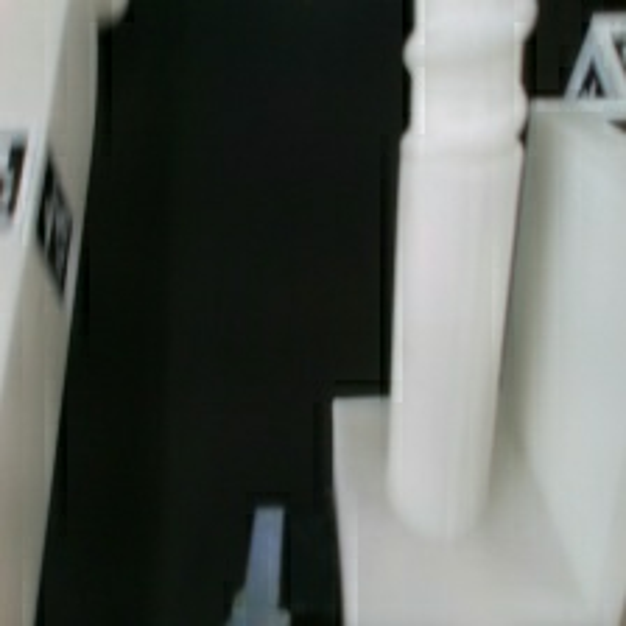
Pixel (236,523) and pixel (177,177): which is further from the camera?
Answer: Pixel (177,177)
Next, the distance between pixel (350,233) and pixel (607,51). No need to be exact.
Answer: 0.11m
Which object, pixel (607,51) or pixel (37,560), has more distance to the camera?
Answer: Pixel (607,51)
What's the straight distance from pixel (177,177) over to pixel (110,107)? No need to be exact.
Answer: 0.04m
